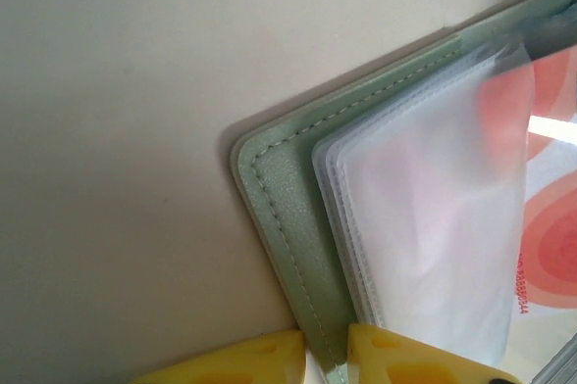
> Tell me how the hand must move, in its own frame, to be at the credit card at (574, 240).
right: 0.08 metres, up: 0.01 metres, forward: 0.03 metres
